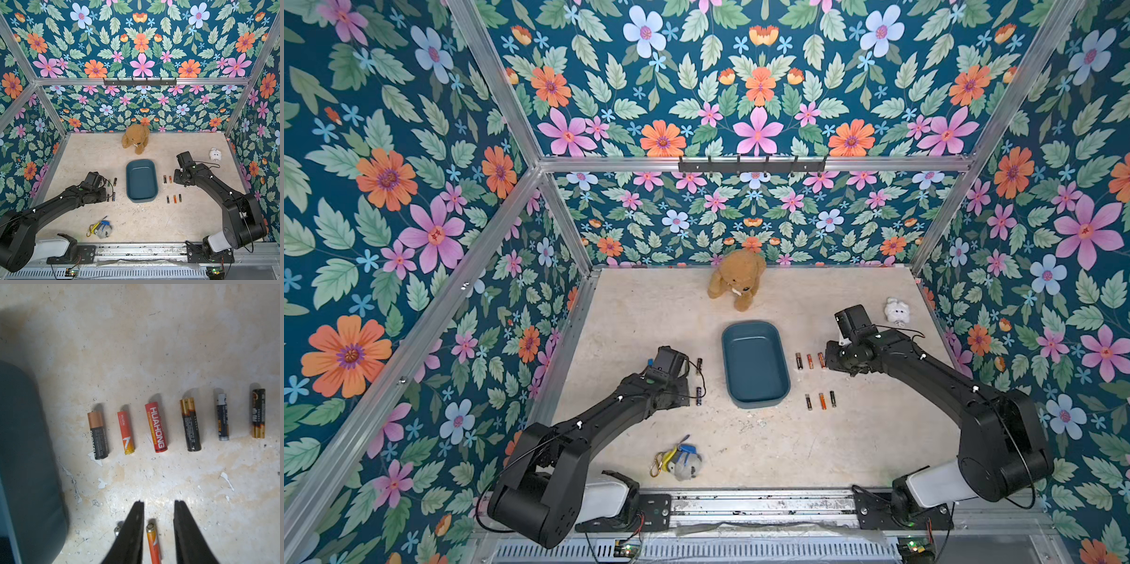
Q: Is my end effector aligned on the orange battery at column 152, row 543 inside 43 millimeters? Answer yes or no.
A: No.
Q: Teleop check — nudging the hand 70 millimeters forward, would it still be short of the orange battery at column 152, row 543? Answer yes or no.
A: No.
